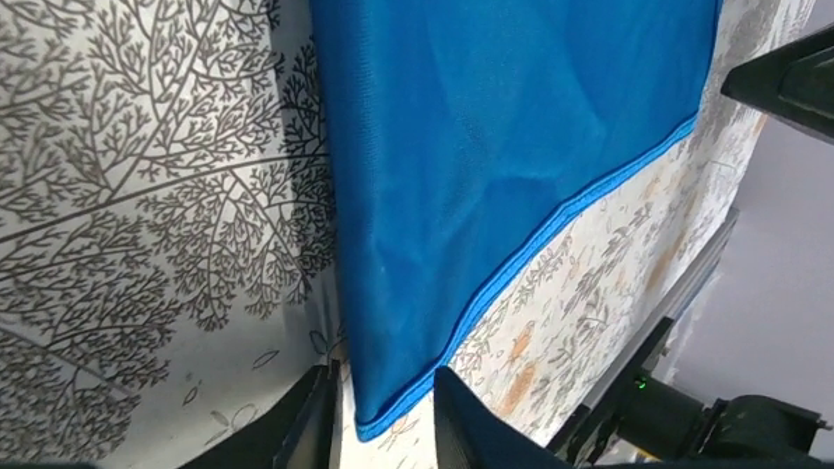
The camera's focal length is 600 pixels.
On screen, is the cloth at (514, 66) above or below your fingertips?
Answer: above
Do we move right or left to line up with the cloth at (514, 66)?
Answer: right
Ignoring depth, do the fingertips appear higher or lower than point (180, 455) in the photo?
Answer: higher
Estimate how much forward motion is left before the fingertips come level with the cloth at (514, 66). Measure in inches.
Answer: around 2.6 inches
